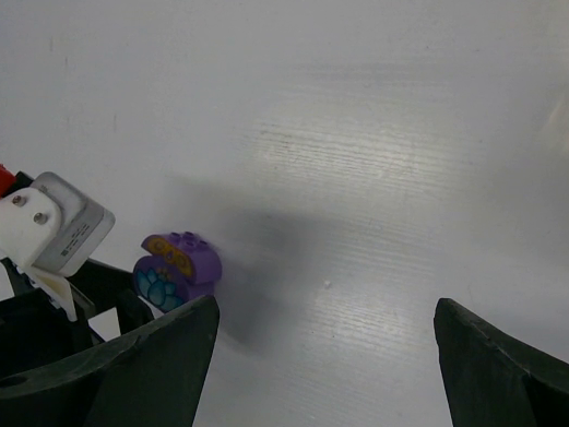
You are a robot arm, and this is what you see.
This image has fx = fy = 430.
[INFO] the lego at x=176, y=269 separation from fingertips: 22.6 centimeters
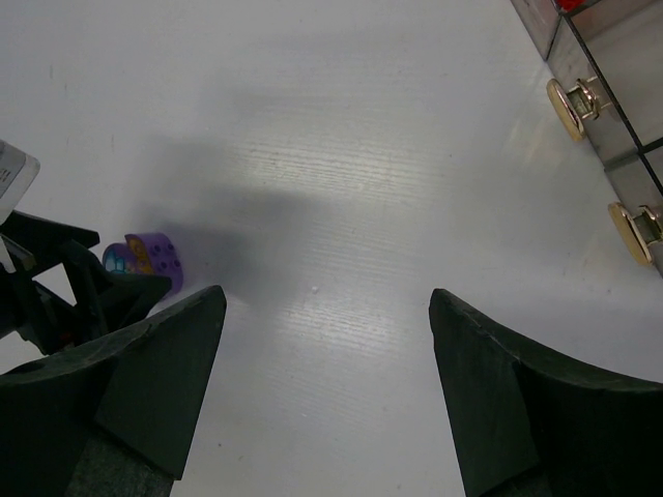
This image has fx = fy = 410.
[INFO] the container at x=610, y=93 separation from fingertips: 17.1 centimeters
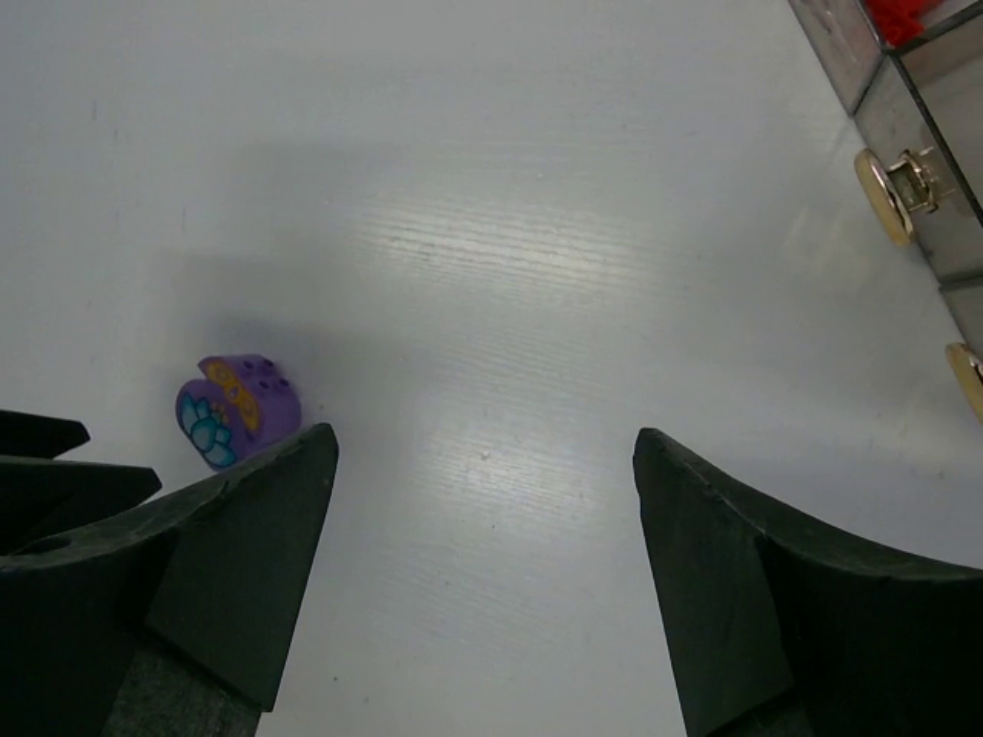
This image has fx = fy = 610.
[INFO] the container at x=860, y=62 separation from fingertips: 19.4 centimeters
